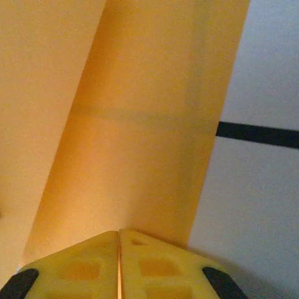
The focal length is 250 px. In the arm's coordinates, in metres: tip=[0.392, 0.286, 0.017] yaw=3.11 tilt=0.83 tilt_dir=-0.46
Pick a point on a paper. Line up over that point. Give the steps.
Paper: pixel (151, 125)
Spot straight below the gripper: (125, 239)
Offset right in the picture ≈ 0.014 m
Offset up in the picture ≈ 0.043 m
Picture right, in the arm's axes = (cos(yaw), sin(yaw)) = (cos(3.11), sin(3.11)) = (-1.000, 0.032)
Picture up, in the arm's axes = (-sin(yaw), cos(yaw)) = (-0.032, -1.000)
Move = offset right × picture right + offset up × picture up = 0.014 × (-1.000, 0.032) + 0.043 × (-0.032, -1.000) = (-0.015, -0.043) m
New position = tip + move = (0.392, 0.286) + (-0.015, -0.043) = (0.377, 0.243) m
Distance to move = √((-0.015)² + (-0.043)²) = 0.046 m
Lined up before the move (within 0.02 m)? 0.046 ≥ 0.02, so no
